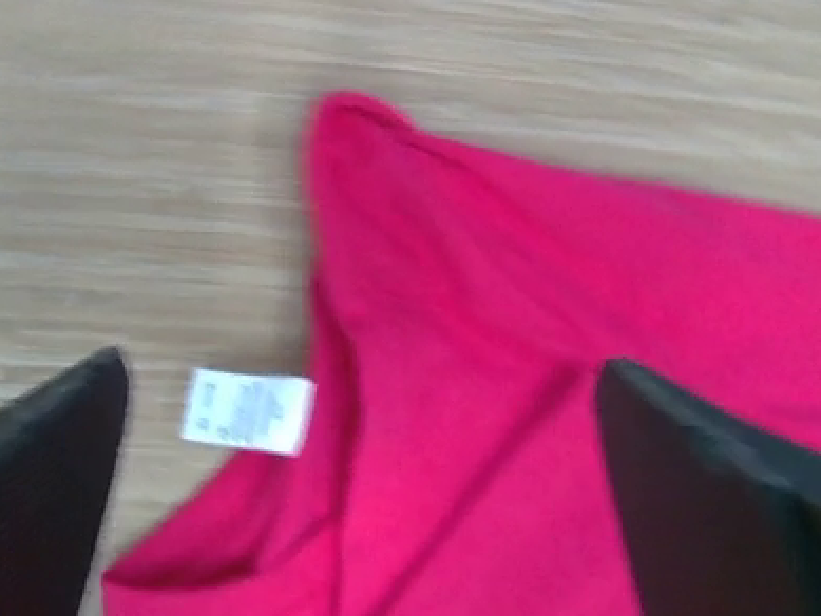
To bring the tool in line with the white label at 233,412, nudge it left.
I need to move sideways to line up with the red cloth at 402,598, and the move is 0.8cm right.
The approach depth from the fingertips to the white label at 233,412 is about 6.6cm.
Depth-wise, along the approach, the red cloth at 402,598 lies in front of the fingers by 1.5cm.
